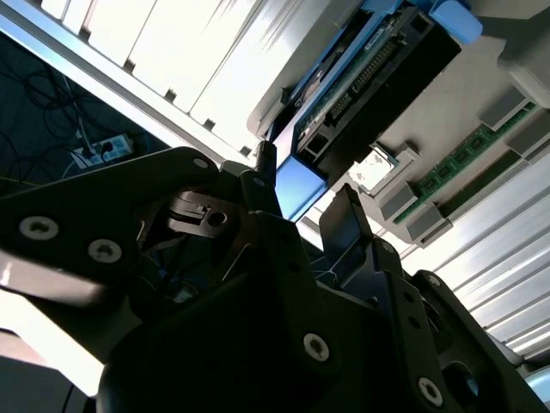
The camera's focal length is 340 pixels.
Q1. distance from camera to pixel (321, 20), in millimeters?
A1. About 249 millimetres.

Q2. Work out whether pixel (241, 345) or pixel (70, 30) is the more distant one.
A2. Pixel (70, 30) is the more distant one.

Q3. how far pixel (192, 64) from pixel (241, 345)
(in millimeters)
A3. Just about 259 millimetres.

